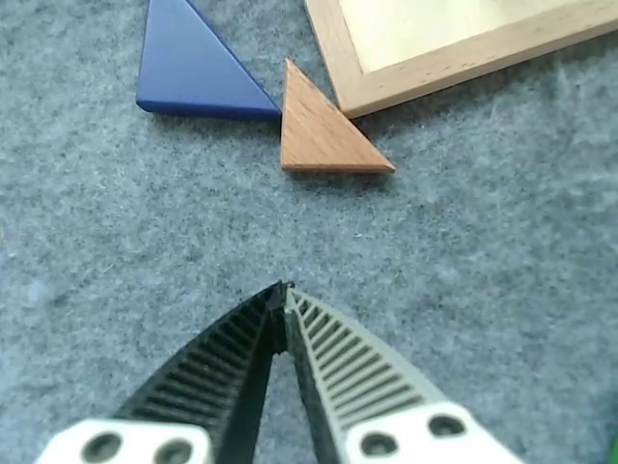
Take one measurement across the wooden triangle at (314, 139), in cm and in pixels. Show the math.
True span ≈ 2.4 cm
Edge pixels: (284, 169), (341, 113)
Apparent span = √((341 − 284)² + (169 − 113)²) = 80 px
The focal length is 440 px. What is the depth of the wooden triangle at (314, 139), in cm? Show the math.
Distance from the camera = focal length × true span ÷ apparent span = 440 × 2.4 ÷ 80 = 13.2 cm
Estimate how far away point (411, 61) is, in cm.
12.9
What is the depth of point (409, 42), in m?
0.136
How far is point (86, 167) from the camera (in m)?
0.149
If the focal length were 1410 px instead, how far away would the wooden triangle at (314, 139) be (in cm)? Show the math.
Distance from the camera = focal length × true span ÷ apparent span = 1410 × 2.4 ÷ 80 = 42.3 cm
